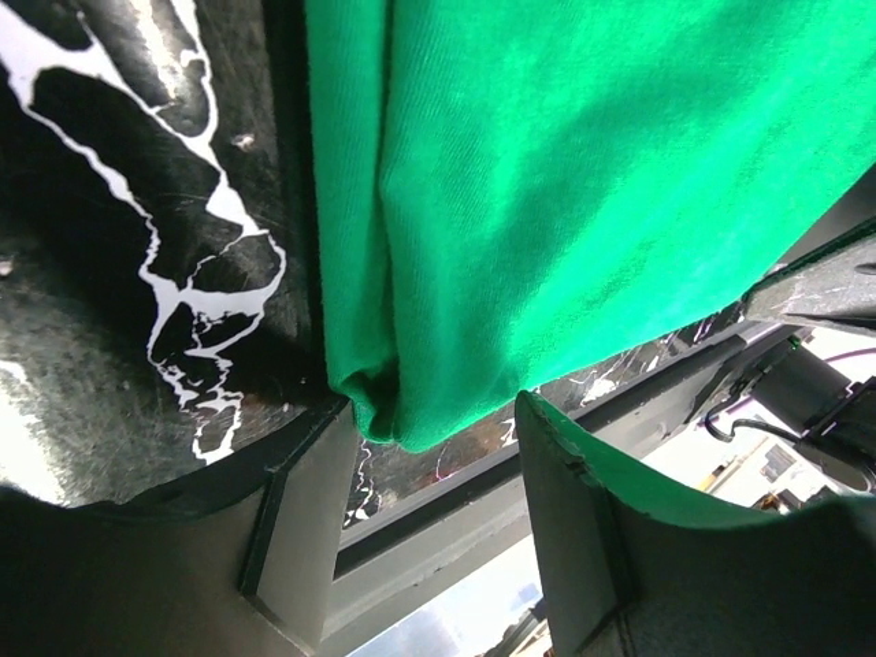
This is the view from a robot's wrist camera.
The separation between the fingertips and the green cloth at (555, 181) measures 6.8 cm.
